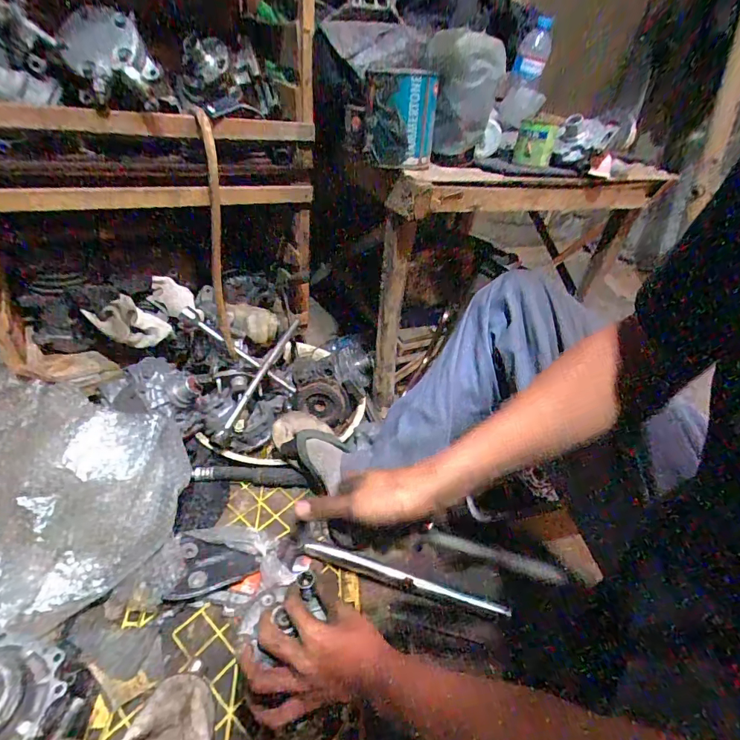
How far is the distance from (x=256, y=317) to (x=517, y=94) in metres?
0.720

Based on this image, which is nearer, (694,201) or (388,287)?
(388,287)

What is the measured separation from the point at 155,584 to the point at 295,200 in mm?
699

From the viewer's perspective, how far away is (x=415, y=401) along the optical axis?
0.675 meters

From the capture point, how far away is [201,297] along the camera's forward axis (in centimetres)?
96.6

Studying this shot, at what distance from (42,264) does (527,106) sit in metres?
1.010

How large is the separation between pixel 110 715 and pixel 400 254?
0.740 meters

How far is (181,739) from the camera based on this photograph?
1.388 ft

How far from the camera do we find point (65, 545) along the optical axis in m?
0.576

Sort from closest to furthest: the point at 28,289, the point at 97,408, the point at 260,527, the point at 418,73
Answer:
the point at 418,73
the point at 97,408
the point at 260,527
the point at 28,289

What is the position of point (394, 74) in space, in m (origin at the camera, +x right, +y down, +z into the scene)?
(0.033, -0.406, 0.580)

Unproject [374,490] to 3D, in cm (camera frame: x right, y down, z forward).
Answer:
(0.4, 10.6, 37.2)

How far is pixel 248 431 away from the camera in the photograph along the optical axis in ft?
2.629

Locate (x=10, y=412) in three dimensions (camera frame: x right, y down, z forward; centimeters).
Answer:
(-51.9, 6.1, 60.7)

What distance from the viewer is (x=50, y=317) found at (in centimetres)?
82.3

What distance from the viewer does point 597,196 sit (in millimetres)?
807

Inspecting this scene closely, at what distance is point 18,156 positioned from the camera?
2.034 feet

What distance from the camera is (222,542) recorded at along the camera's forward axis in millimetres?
662

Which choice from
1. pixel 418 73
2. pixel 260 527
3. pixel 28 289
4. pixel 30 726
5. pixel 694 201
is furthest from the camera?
pixel 694 201

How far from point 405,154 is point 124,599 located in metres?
0.752

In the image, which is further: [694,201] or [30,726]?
[694,201]

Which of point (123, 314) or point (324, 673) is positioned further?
point (123, 314)

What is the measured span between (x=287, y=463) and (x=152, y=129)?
23.01 inches
